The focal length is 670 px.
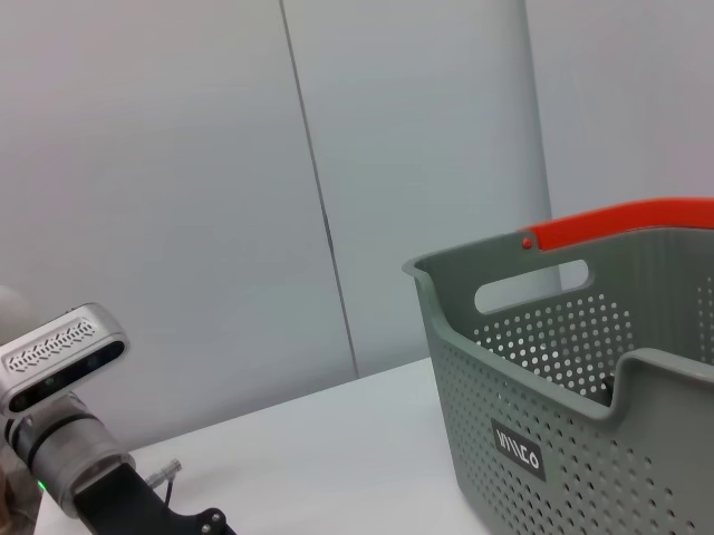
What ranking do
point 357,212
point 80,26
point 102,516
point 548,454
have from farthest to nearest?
point 357,212 > point 80,26 > point 102,516 > point 548,454

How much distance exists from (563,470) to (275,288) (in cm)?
55.0

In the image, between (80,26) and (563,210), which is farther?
(563,210)

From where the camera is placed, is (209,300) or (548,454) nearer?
(548,454)

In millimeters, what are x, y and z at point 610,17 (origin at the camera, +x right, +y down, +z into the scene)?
(256, -262, 708)

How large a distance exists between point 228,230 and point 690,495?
2.095ft

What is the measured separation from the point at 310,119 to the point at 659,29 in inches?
15.45

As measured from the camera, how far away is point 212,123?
793mm

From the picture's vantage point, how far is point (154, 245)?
2.611 ft

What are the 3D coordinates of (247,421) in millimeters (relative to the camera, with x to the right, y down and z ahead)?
(-138, 180, 800)

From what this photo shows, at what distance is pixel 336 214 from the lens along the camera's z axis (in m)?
0.86

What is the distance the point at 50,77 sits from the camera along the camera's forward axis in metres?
0.73

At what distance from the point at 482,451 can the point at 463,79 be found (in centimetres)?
55.8

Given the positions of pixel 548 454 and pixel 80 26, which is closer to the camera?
pixel 548 454

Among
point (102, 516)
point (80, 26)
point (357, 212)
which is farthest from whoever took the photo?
point (357, 212)

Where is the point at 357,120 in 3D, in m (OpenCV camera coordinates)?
(-0.008, -0.186, 0.845)

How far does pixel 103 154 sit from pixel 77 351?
0.37 metres

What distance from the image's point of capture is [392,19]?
833 mm

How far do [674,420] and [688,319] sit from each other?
368 millimetres

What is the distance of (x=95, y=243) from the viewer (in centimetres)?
77.5

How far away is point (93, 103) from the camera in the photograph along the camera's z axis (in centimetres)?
74.9

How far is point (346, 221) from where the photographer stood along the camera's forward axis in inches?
34.09

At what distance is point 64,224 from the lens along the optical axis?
0.76 meters
